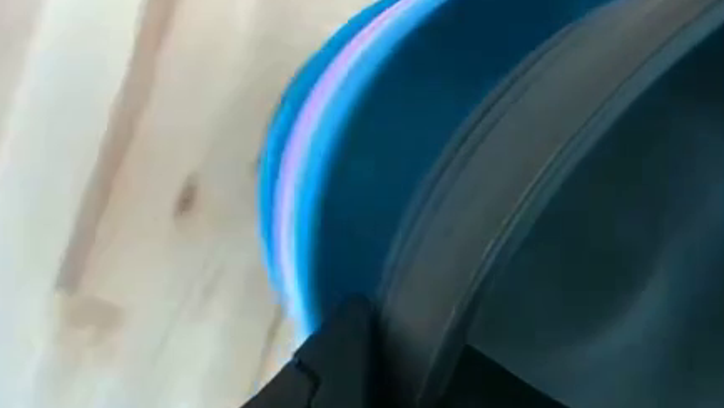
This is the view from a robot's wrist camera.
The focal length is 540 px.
For this image, determine the depth of the top black bowl seen at (x=656, y=251).
[a] 4.5 centimeters
[b] 6.5 centimeters
[c] 13.5 centimeters
[d] 9.4 centimeters
-> c
For this image, determine the depth of the spot at (x=350, y=303).
[a] 2.5 centimeters
[b] 19.5 centimeters
[c] 9.9 centimeters
[d] 5.0 centimeters
-> c
For this image, determine the depth of the spot at (x=390, y=301).
[a] 9.2 centimeters
[b] 4.5 centimeters
-> a
For this image, determine the depth of the spot at (x=214, y=323).
[a] 64.3 centimeters
[b] 136.0 centimeters
[c] 14.4 centimeters
[d] 30.4 centimeters
-> d
For this image, determine the depth of the spot at (x=286, y=30).
[a] 14.7 centimeters
[b] 28.7 centimeters
[c] 56.2 centimeters
[d] 7.5 centimeters
-> b
For this image, determine the depth of the spot at (x=698, y=204).
[a] 13.4 centimeters
[b] 6.4 centimeters
[c] 1.4 centimeters
[d] 3.0 centimeters
-> a
What distance is the spot at (x=94, y=208) from the camera at?
[a] 16.3 centimeters
[b] 9.7 centimeters
[c] 27.4 centimeters
-> c
Distance between the spot at (x=698, y=204) and the top black bowl seen at (x=656, y=251) please
-> 1.4 centimeters.
